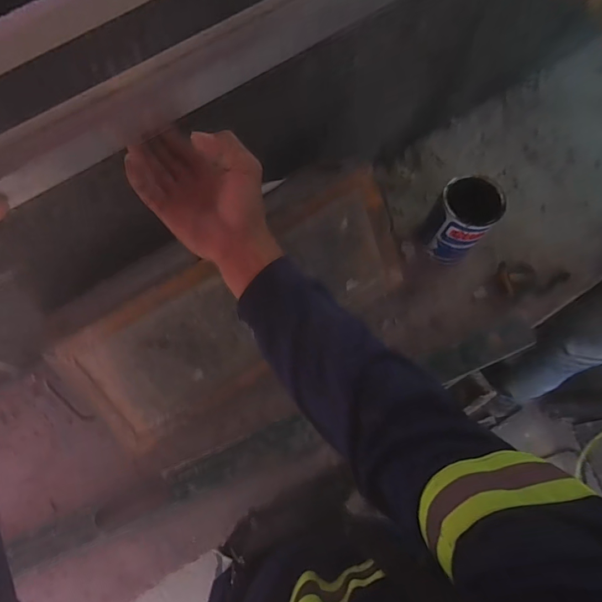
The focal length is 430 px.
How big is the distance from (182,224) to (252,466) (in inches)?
16.26

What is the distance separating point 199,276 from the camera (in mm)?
555

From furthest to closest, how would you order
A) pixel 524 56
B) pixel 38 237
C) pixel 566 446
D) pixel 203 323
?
pixel 566 446
pixel 524 56
pixel 203 323
pixel 38 237

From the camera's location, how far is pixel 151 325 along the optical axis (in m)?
0.55

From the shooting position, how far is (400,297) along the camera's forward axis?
2.662 feet

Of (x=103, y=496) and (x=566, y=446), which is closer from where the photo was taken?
(x=103, y=496)

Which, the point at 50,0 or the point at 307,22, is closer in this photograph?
the point at 50,0

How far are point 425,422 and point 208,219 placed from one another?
0.28 metres

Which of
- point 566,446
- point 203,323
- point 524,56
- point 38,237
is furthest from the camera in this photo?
point 566,446

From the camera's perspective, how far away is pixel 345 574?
0.37m

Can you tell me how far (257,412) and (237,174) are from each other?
41.4 cm

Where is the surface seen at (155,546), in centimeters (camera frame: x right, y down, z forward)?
(-22.8, 38.6, 62.1)

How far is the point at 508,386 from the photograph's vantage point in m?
1.26

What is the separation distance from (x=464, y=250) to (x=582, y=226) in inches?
11.34

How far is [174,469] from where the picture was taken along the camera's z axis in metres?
0.64

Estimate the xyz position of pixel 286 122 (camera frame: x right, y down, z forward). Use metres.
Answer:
(-0.023, -0.241, 0.616)

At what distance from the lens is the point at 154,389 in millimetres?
574

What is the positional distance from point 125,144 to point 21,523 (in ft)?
2.01

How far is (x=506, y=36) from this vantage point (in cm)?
84.4

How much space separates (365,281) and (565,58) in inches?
27.77

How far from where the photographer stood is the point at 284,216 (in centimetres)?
58.8

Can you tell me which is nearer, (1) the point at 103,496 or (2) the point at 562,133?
(1) the point at 103,496

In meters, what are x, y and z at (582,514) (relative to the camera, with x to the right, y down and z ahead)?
(0.169, 0.130, 0.267)
